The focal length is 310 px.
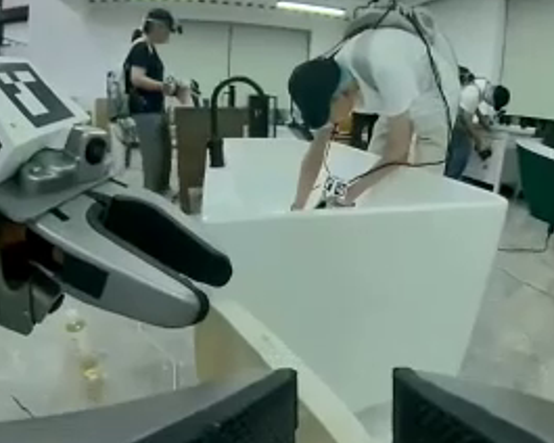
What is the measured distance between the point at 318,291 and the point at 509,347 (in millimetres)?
872

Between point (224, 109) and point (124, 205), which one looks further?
point (224, 109)

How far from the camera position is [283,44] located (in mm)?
5456

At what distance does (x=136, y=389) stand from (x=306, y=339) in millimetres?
576

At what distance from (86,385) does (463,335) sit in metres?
1.114

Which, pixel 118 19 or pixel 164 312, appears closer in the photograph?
pixel 164 312

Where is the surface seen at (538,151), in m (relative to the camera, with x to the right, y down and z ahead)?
(2.280, -0.633, 2.177)

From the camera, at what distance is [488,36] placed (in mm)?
3104

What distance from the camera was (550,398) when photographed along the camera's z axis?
67.0cm

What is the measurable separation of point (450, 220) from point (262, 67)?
5.774m

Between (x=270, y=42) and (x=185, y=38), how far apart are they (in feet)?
5.082

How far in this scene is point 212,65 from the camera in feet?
17.981

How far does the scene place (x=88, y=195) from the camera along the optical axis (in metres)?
0.205

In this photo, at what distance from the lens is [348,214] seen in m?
0.562

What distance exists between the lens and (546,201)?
2140 millimetres

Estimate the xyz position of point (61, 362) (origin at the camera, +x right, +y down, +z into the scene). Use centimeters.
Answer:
(-71.5, 45.0, 92.4)

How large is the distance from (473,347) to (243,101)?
20.613 ft

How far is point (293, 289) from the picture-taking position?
1.928ft

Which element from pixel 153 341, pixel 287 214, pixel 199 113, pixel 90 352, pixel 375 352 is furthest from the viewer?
pixel 199 113

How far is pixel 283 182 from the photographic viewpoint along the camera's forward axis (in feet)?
5.863

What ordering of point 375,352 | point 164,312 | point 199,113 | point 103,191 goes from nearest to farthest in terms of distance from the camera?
point 164,312
point 103,191
point 375,352
point 199,113

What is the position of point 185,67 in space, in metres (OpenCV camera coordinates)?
(-1.754, -2.780, 5.513)
